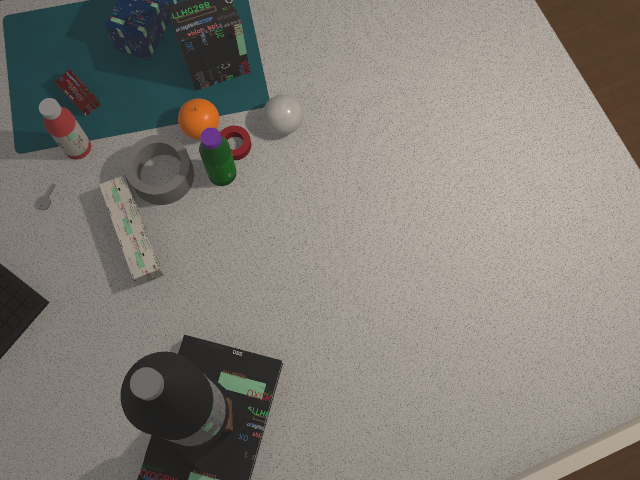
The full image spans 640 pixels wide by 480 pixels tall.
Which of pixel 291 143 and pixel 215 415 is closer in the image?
pixel 215 415

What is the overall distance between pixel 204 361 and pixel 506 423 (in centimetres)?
46.4

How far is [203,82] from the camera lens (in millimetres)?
1321

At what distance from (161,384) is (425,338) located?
0.554 m

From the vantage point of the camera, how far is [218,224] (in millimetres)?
1262

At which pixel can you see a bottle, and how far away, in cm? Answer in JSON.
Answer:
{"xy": [64, 129], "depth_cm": 120.2}

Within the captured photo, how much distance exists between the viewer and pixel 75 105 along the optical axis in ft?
4.358

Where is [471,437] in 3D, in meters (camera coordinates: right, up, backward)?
(0.226, -0.295, -1.154)

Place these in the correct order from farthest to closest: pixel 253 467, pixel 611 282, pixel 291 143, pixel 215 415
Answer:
pixel 291 143
pixel 611 282
pixel 253 467
pixel 215 415

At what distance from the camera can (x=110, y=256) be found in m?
1.246

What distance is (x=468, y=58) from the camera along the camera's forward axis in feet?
4.443

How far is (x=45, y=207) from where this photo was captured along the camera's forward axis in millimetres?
1269

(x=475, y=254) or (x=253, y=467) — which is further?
(x=475, y=254)

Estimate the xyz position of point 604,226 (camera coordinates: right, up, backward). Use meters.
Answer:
(0.463, 0.022, -1.256)

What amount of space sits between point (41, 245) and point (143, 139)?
0.782 ft

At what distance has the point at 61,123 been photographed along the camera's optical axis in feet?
3.912

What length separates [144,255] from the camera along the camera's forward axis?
1206mm

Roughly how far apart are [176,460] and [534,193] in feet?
2.313
